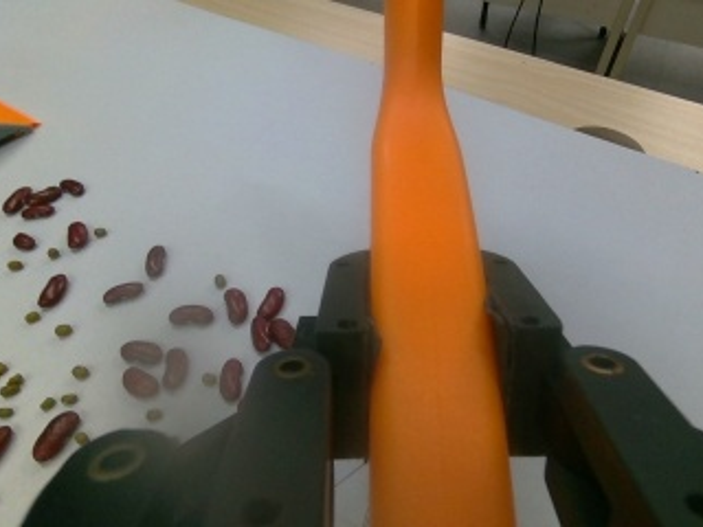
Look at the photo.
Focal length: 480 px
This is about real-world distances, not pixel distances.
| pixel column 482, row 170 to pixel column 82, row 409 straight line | 20.4 cm. |
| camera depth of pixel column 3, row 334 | 19.6 cm. |
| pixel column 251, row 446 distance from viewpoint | 5.6 cm. |
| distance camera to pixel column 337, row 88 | 29.5 cm. |
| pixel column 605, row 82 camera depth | 32.5 cm. |
